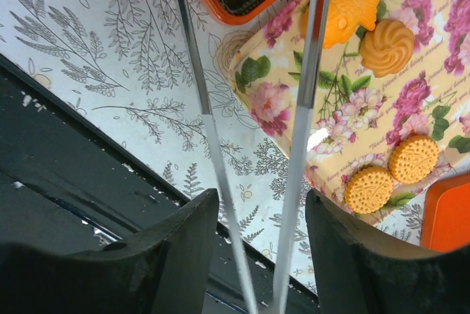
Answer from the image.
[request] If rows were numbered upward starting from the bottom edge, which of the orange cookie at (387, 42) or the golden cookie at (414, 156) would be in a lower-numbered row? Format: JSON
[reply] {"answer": "the golden cookie"}
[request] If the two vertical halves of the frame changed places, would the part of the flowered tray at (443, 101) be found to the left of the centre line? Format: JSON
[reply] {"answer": "yes"}
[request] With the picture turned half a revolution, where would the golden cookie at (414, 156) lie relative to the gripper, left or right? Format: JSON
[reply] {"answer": "left"}
